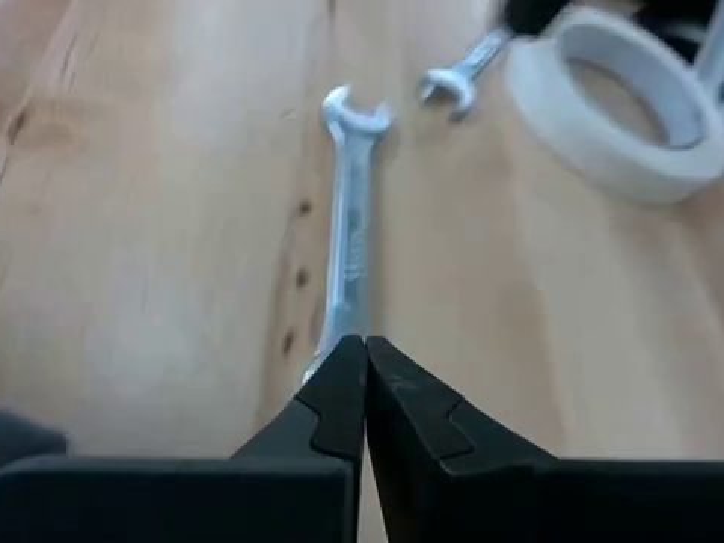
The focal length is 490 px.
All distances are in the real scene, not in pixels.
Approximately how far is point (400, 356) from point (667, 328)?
14.9 centimetres

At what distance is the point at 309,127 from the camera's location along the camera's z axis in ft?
0.592

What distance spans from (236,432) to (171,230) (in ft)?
0.201

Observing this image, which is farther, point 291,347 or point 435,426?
point 291,347

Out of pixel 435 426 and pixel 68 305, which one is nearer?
pixel 435 426

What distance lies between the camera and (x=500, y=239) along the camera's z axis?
0.187 m

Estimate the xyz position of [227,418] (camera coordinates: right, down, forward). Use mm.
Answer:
(-34, 37, 120)

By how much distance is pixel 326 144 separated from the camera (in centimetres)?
17.9

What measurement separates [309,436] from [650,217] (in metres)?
0.219

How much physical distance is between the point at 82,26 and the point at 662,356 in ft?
0.792

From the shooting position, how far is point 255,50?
0.191 metres

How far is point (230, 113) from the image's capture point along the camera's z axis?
0.170 meters

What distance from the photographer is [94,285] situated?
4.85 inches

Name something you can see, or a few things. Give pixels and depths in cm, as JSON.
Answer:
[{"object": "wrench", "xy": [350, 249], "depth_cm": 15.8}]

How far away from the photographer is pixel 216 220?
146 millimetres

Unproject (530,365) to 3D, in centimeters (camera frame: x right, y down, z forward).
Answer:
(5.4, 3.1, 16.2)

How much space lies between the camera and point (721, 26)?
295mm

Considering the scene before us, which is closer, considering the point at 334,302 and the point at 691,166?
the point at 334,302
